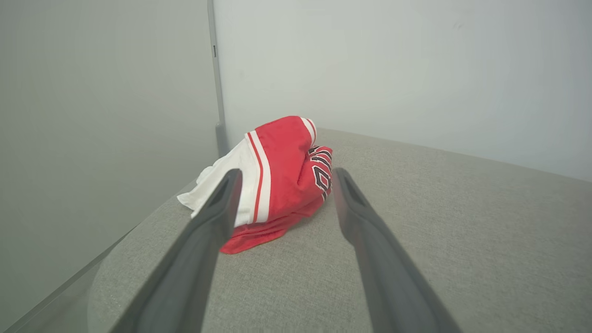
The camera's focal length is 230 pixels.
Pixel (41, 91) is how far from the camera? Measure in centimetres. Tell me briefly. The estimated depth of pixel (41, 91) from the camera is 41.8 cm.
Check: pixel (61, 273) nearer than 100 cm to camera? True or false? True
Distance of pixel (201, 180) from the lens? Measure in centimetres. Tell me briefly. The distance between the lens and pixel (201, 180) is 31.7 cm.
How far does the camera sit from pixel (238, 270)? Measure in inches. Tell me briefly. The range from the camera to pixel (238, 270) is 9.2 in.
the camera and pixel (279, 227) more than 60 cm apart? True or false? False
